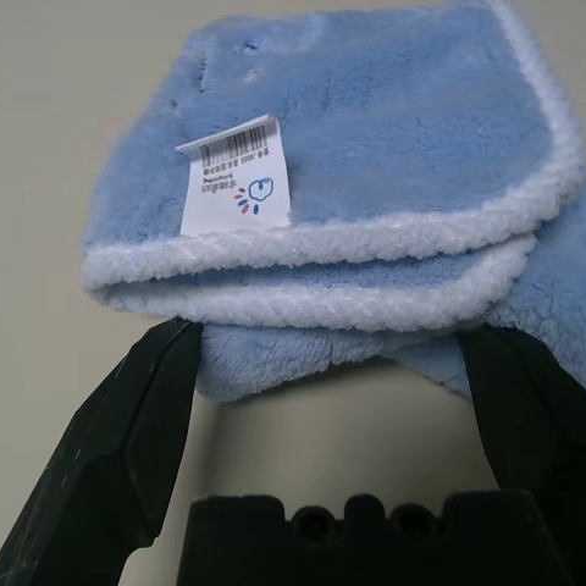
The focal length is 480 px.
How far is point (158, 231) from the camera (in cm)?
11.5
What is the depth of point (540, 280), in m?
0.116
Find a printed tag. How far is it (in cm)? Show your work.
Pixel: (235, 172)
Opposite edges: (190, 180), (286, 169)
Apparent size = sqrt((286 - 190)**2 + (180 - 169)**2) = 97 px
True size ~ 2.5 cm
Depth = focal length * true size / apparent size = 480 * 2.5 / 97 = 12.4 cm
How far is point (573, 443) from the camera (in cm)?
7.4
